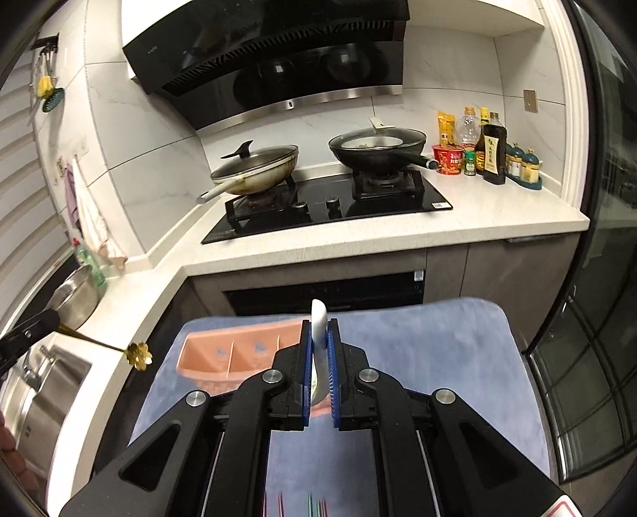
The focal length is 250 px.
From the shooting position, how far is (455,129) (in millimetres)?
835

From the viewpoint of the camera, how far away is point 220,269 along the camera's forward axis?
64.1 cm

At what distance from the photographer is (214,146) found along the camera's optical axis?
0.98m

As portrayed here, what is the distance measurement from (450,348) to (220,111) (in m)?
1.09

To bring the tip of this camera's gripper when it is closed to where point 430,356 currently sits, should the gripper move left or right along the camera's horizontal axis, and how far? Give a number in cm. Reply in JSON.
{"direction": "right", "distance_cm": 17.4}

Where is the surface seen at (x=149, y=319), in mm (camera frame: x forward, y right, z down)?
(492, -419, 128)

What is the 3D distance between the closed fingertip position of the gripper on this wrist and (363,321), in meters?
0.32

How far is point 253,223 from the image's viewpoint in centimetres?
75.0

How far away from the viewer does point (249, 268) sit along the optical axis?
2.125 ft

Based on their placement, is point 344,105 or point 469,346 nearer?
point 469,346

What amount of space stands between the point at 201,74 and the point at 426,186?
0.89 meters

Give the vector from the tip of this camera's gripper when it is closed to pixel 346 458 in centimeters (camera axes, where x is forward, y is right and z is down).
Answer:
(12.2, 3.4, 21.5)

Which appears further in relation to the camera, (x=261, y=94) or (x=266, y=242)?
(x=261, y=94)

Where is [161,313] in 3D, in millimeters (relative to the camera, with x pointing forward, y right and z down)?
(535, -412, 119)

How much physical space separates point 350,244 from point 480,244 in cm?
35.2

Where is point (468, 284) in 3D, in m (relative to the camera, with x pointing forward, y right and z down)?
(0.631, 0.435, 0.049)

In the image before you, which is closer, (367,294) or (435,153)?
(367,294)

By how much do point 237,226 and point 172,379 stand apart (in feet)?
1.68

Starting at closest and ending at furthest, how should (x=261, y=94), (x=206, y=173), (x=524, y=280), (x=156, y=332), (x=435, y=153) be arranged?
(x=156, y=332)
(x=524, y=280)
(x=261, y=94)
(x=435, y=153)
(x=206, y=173)

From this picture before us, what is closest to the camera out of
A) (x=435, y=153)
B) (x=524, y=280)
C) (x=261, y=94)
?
(x=524, y=280)

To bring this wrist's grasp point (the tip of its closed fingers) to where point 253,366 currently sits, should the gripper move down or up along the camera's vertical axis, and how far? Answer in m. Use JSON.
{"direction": "down", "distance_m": 0.100}

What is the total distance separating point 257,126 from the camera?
3.052 ft

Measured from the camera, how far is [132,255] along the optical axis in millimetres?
655

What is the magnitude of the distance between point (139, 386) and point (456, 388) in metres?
0.65

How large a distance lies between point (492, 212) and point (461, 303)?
331mm

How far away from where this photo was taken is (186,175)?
873 mm

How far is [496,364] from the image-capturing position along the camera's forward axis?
297 millimetres
